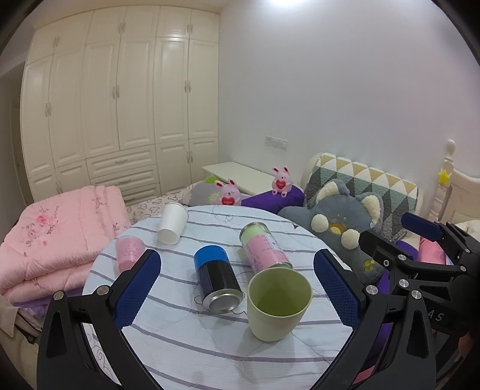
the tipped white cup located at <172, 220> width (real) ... 60 mm
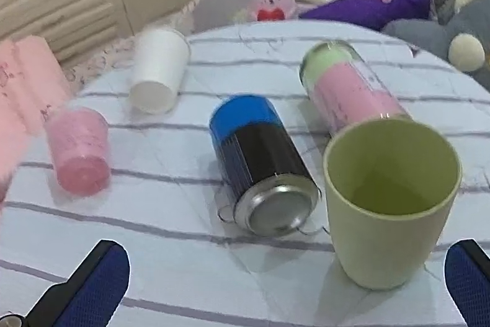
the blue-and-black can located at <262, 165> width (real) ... 56 mm
